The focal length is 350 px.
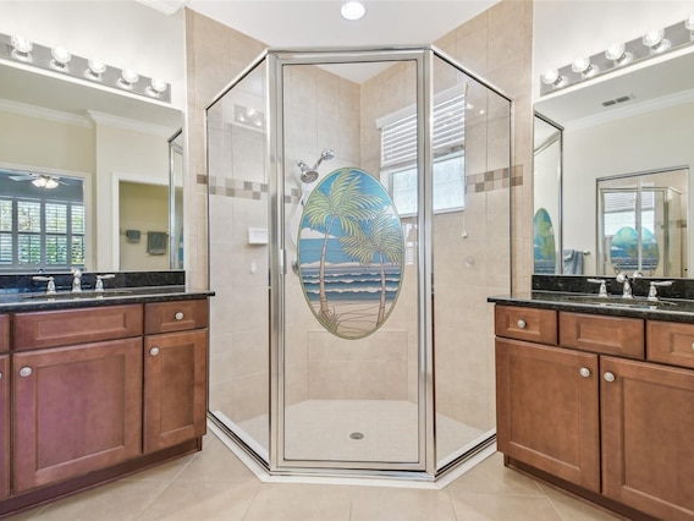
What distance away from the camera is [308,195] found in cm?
181

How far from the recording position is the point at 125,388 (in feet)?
5.31

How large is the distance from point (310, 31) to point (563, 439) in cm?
279

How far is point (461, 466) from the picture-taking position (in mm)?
1741

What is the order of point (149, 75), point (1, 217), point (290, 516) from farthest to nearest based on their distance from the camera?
point (149, 75)
point (1, 217)
point (290, 516)

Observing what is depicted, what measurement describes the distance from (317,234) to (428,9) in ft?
5.33

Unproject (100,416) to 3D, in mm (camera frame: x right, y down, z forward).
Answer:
(-1066, 676, 1561)

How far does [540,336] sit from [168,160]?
2.25 metres

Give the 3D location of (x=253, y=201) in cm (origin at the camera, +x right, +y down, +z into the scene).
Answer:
(-58, -37, 223)

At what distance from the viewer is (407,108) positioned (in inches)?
84.9

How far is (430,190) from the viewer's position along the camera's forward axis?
5.42 ft

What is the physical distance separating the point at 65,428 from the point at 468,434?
6.53 feet

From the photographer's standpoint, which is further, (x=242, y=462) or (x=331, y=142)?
(x=331, y=142)

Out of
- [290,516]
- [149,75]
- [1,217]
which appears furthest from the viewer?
[149,75]

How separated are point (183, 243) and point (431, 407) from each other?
1720mm

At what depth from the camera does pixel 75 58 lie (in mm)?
1953

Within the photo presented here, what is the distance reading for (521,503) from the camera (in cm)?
147

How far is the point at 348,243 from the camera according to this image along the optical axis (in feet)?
5.92

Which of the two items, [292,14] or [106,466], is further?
[292,14]

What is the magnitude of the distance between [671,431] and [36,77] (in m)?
3.21

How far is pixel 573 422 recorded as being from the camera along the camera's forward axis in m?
1.42

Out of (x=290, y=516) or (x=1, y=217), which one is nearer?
(x=290, y=516)

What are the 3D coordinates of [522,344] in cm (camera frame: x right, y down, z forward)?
(81, 38, 158)
